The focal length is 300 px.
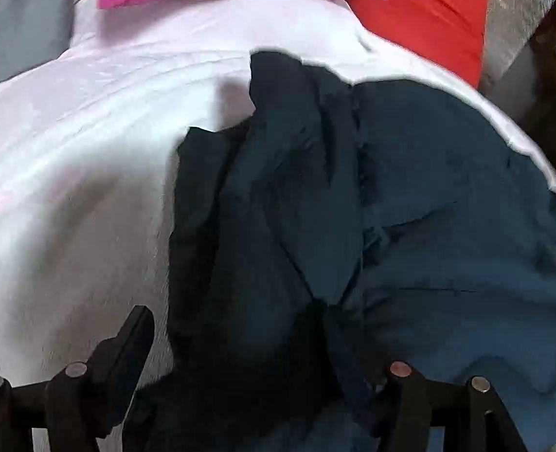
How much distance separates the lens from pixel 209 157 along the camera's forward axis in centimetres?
16.7

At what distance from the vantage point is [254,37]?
11.85 inches

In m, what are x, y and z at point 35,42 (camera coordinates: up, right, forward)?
(0.228, -0.279, 0.216)

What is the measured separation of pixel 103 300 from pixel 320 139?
0.16m

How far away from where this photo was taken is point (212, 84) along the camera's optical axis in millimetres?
266

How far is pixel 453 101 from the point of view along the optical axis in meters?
0.21

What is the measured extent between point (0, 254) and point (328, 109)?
250 millimetres

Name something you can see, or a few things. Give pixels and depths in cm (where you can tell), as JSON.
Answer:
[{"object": "red cloth", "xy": [425, 2]}, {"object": "pale pink blanket", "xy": [7, 202], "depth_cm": 16.0}]

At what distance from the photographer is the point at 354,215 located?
0.15 m

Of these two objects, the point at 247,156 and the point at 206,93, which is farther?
the point at 206,93

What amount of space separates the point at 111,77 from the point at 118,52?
0.05 meters

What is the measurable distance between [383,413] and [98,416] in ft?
0.24

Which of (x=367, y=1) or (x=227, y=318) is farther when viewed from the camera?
(x=367, y=1)

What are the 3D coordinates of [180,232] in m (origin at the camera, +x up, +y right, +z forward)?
(-0.004, -0.051, 0.152)

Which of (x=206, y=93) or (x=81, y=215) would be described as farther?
(x=206, y=93)

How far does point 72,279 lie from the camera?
154mm

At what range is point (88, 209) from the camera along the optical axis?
178 millimetres

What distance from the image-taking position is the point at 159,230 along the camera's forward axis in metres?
0.18
